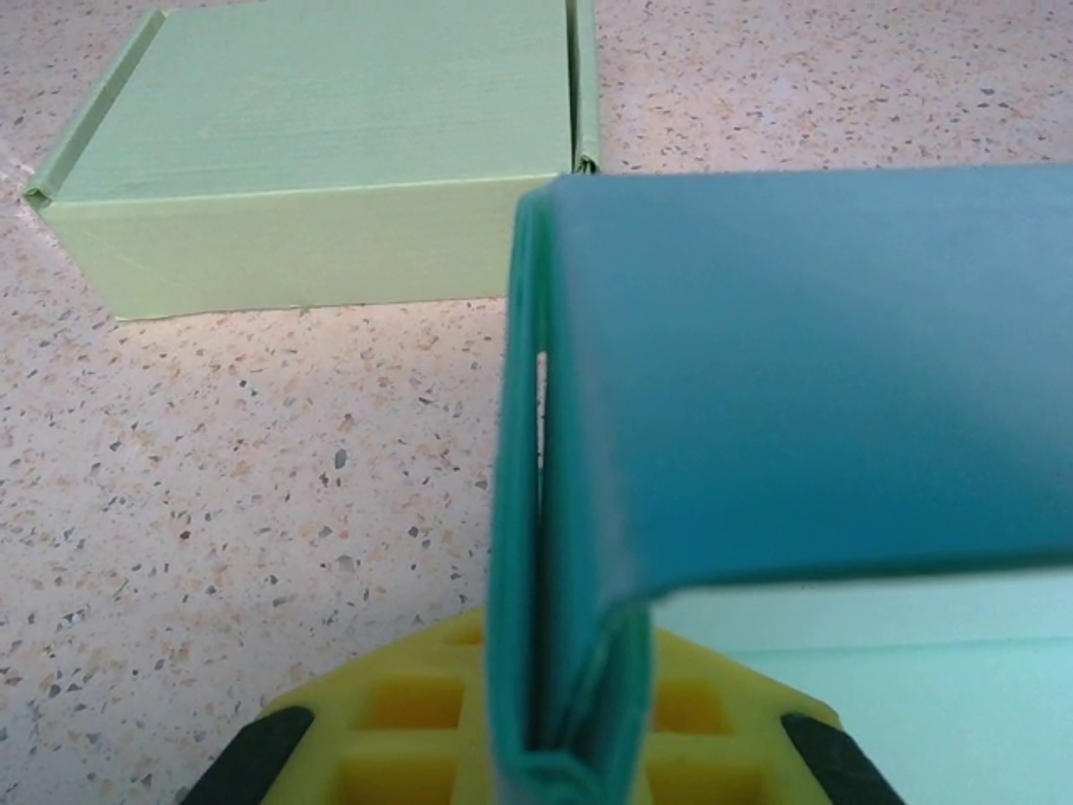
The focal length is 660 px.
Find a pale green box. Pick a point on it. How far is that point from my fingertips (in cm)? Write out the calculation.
Where the fingertips would meet: pixel (545, 641), depth ≈ 9.3 cm
Pale green box: pixel (277, 151), depth ≈ 17.7 cm
Ahead = object depth − fingertip depth = 17.7 − 9.3 = 8.4 cm
Right of the fingertips ≈ -7.2 cm
Down from the fingertips ≈ -10.2 cm
Distance = √(ahead² + right² + down²) = √(8.4² + (-7.2)² + (-10.2)²) = 15.0 cm
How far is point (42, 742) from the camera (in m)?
0.136
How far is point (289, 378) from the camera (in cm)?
18.4
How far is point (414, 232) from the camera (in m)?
0.176
